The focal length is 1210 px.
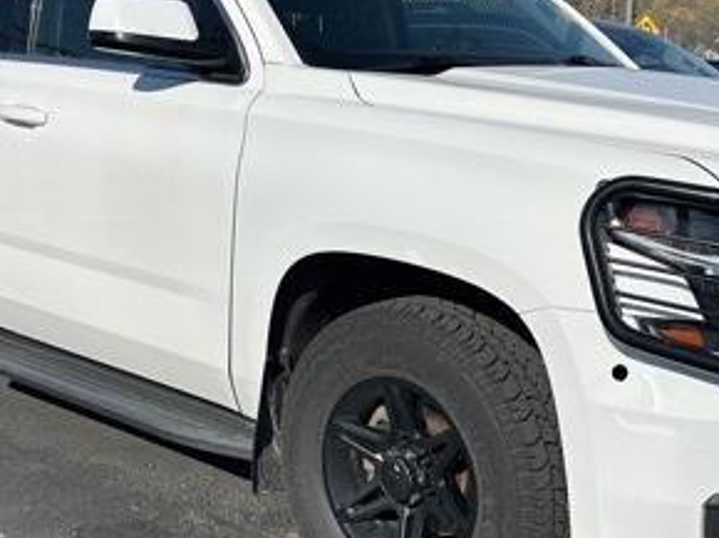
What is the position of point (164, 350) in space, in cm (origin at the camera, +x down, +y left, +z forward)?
(25, 58, 369)

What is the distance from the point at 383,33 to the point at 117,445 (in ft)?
6.60

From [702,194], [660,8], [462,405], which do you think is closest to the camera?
[702,194]

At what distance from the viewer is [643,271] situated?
2.49 metres

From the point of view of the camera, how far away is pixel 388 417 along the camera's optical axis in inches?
125

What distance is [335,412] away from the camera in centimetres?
324

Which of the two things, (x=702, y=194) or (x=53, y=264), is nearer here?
(x=702, y=194)

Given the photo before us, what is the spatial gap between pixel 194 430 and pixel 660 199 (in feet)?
5.45

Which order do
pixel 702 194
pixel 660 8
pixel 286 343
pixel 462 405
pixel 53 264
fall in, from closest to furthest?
1. pixel 702 194
2. pixel 462 405
3. pixel 286 343
4. pixel 53 264
5. pixel 660 8

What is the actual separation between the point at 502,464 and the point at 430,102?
940 millimetres

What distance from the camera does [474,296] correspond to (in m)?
2.94

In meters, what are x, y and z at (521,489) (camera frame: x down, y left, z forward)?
(0.51, -0.38, 2.76)

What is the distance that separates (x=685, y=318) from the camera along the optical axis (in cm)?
246

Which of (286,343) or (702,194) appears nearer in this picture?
(702,194)

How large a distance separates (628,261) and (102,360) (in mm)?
2068

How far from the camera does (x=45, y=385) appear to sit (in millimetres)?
4015

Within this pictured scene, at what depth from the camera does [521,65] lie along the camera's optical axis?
3843 millimetres

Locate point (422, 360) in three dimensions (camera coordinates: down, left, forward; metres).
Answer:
(0.22, -0.15, 2.93)

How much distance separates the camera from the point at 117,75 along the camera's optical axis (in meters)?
3.77

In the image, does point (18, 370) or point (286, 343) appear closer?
point (286, 343)

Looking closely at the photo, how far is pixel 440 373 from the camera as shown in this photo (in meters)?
2.89

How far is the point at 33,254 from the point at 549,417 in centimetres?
207

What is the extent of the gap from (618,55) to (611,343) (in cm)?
215
